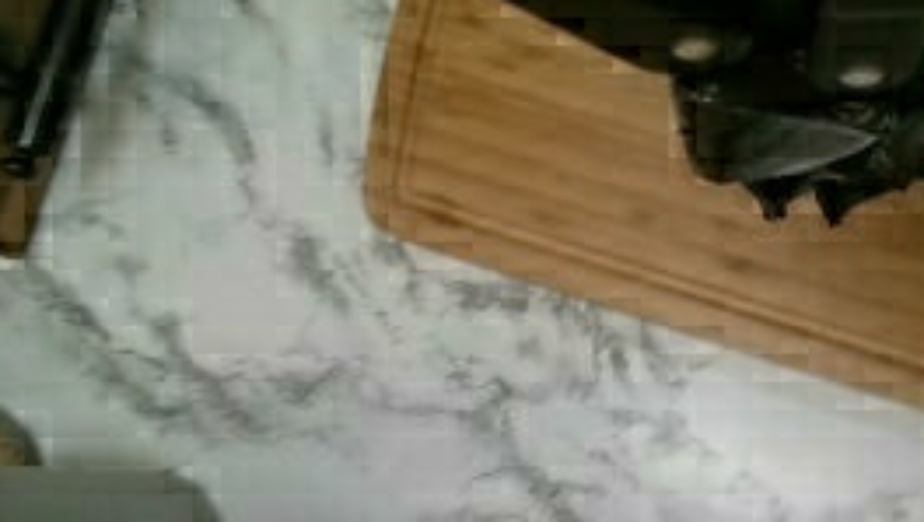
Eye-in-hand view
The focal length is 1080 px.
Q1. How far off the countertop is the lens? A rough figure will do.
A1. 52 cm

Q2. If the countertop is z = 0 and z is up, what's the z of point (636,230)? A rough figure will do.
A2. 2 cm

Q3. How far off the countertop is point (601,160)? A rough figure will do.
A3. 2 cm

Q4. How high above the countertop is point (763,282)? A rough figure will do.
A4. 2 cm

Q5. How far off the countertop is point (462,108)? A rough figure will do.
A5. 2 cm

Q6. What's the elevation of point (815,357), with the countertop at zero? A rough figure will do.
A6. 2 cm

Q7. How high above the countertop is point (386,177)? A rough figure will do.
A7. 2 cm

